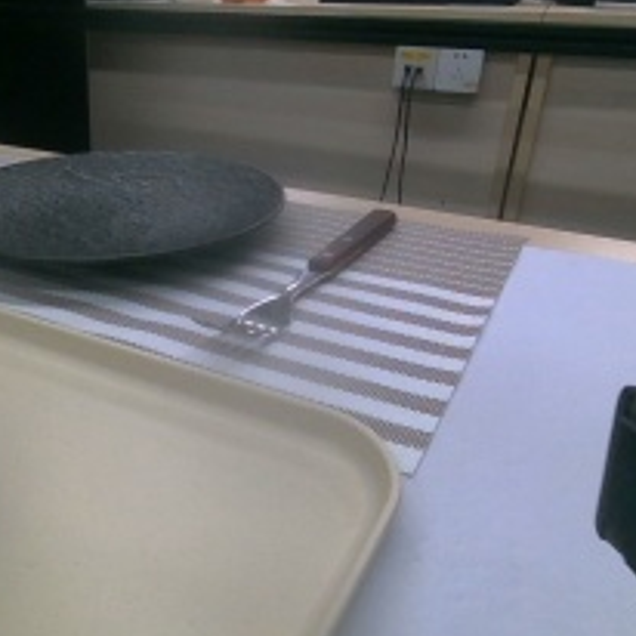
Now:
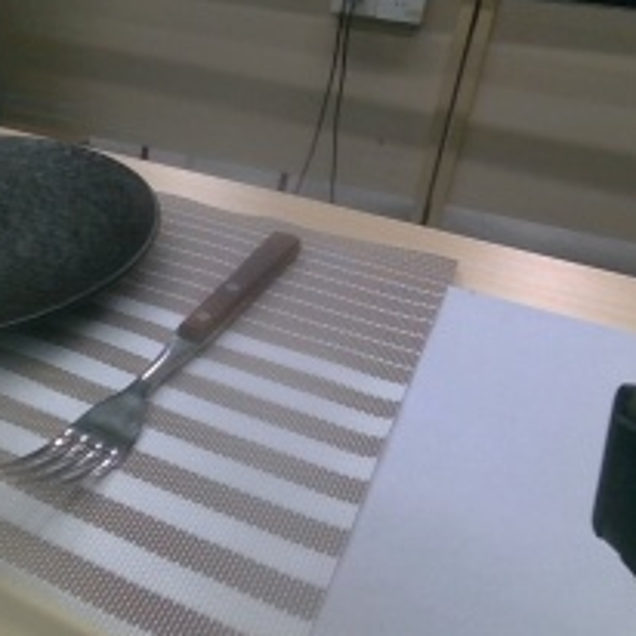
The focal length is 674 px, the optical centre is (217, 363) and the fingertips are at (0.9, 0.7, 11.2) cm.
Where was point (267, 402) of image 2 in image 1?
[384, 307]
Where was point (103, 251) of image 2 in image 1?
[242, 216]
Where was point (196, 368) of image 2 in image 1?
[325, 289]
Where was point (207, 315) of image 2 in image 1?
[331, 254]
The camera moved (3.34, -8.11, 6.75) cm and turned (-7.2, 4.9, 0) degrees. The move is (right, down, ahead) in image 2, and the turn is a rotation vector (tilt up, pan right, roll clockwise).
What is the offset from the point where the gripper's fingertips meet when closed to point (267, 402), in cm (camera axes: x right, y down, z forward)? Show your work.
Match in image 1: (384, 307)
Lens distortion: small
Corrected for the turn = (384, 307) rotated by (7.2, -4.9, 0) degrees = (326, 222)
Shift in y = 222 - 402 = -180 px
Pixels from centre = 222 - 363 = -141 px
Depth = (focal length · move down - pixels from centre · move ahead) / shift = (674 · (-8.11) - (-141) · 6.75) / (-180) = (-5466.14 - (-951.75)) / (-180) = -4514.39 / (-180) = 25.1 cm
Right of the camera = (x - centre x) · depth / focal length = (267 - 217) · 25.1 / 674 = 1.9 cm
Down from the camera = (y - centre y) · depth / focal length = (402 - 363) · 25.1 / 674 = 1.5 cm
From the fingertips = (right, down, depth) - fingertips = (1.9, 1.5, 25.1) - (0.9, 0.7, 11.2) = (1.0, 0.8, 13.9) cm
Is that point where the fingertips would close? no
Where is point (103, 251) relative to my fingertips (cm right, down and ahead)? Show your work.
Match in image 1: (242, 216)
Lens distortion: small
Corrected for the turn = (242, 216) rotated by (7.2, -4.9, 0) degrees = (184, 124)
Shift in y = 124 - 251 = -127 px
Pixels from centre = 124 - 363 = -239 px
Depth = (focal length · move down - pixels from centre · move ahead) / shift = (674 · (-8.11) - (-239) · 6.75) / (-127) = (-5466.14 - (-1613.25)) / (-127) = -3852.89 / (-127) = 30.3 cm
Right of the camera = (x - centre x) · depth / focal length = (103 - 217) · 30.3 / 674 = -5.1 cm
Down from the camera = (y - centre y) · depth / focal length = (251 - 363) · 30.3 / 674 = -5.0 cm
From the fingertips = (right, down, depth) - fingertips = (-5.1, -5.0, 30.3) - (0.9, 0.7, 11.2) = (-6.0, -5.7, 19.1) cm
Is that point where the fingertips would close? no
